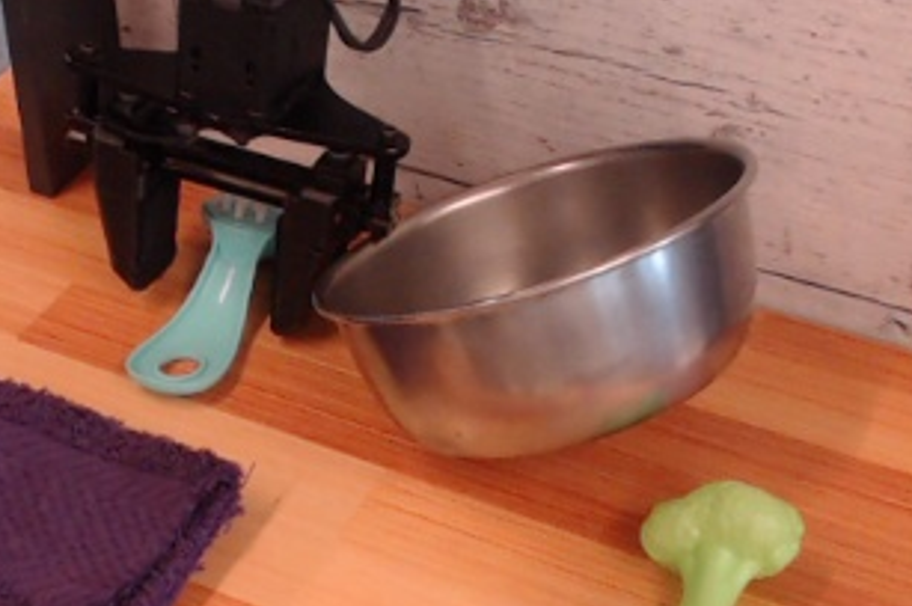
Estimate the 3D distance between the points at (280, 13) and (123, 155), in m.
0.066
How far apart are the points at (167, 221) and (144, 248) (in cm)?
1.6
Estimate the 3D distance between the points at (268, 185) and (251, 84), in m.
0.034
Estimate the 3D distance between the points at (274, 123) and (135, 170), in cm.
4.6
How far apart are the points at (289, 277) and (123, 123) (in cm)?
6.4
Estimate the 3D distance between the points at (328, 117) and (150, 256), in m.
0.078
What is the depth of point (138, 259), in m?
0.538
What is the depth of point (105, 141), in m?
0.512
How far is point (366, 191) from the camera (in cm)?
51.0
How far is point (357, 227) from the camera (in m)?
0.511
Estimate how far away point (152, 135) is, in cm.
51.9
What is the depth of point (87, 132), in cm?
52.4
